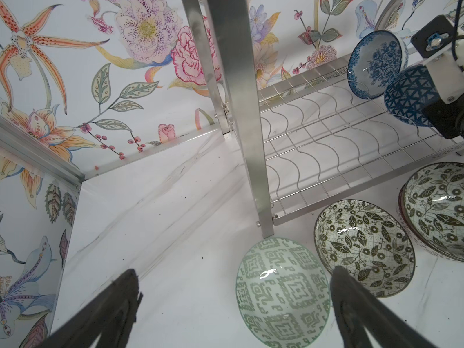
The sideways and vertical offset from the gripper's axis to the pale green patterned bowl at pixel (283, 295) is 74 millimetres right and 199 millimetres down.
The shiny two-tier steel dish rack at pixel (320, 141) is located 352 millimetres from the end effector's fingertips.
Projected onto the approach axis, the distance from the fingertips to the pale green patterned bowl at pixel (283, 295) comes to 118 millimetres.
